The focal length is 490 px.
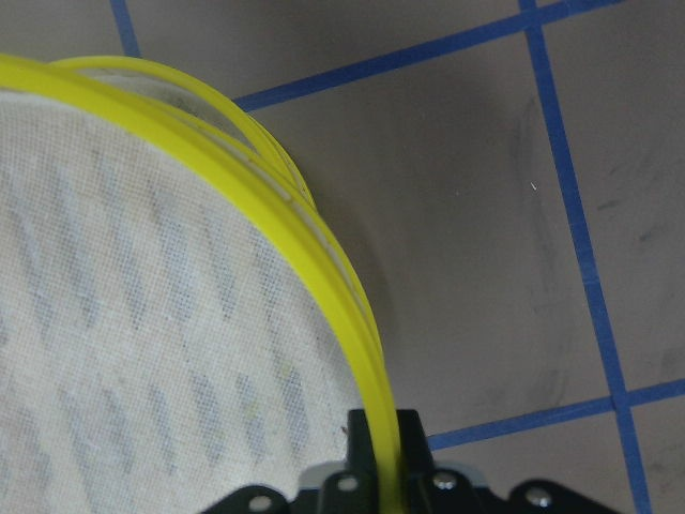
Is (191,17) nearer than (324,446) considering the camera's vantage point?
No

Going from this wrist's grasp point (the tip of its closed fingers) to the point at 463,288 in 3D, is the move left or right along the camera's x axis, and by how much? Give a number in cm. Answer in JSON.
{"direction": "right", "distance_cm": 6.1}

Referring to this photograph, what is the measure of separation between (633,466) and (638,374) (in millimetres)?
59

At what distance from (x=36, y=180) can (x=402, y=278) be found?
0.689 ft

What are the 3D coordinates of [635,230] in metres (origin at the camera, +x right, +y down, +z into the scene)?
(0.172, -0.014, 0.297)

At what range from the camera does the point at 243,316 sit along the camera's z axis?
0.157m

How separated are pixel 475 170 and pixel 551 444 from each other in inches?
7.04

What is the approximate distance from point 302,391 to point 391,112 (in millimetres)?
198

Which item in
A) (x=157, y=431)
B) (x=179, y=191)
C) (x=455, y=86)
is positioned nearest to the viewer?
(x=179, y=191)

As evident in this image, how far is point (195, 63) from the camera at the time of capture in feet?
1.014

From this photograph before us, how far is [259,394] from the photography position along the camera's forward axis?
0.534ft

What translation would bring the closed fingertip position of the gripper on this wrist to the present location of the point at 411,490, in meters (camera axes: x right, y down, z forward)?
(0.004, -0.003, -0.040)

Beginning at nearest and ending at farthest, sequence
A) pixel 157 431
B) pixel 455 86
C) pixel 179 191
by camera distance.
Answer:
1. pixel 179 191
2. pixel 157 431
3. pixel 455 86

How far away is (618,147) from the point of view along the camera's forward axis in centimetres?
29.4

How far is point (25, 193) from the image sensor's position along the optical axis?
5.88 inches

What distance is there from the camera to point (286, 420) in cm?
16.3

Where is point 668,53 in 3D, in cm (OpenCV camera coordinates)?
(18.7, -11.8, 28.8)

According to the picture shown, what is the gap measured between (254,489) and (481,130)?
251 mm

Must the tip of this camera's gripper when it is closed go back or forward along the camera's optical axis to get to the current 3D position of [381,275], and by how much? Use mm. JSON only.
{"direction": "forward", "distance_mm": 151}

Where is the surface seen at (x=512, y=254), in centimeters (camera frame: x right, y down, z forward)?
(10.0, 0.0, 30.4)

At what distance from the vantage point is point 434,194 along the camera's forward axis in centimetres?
30.5

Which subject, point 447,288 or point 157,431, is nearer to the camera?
point 157,431

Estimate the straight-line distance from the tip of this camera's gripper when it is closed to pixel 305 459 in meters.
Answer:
0.027

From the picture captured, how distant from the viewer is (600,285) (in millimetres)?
302

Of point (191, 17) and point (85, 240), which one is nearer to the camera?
point (85, 240)

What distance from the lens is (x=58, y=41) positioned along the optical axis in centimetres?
31.4

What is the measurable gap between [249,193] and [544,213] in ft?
0.765
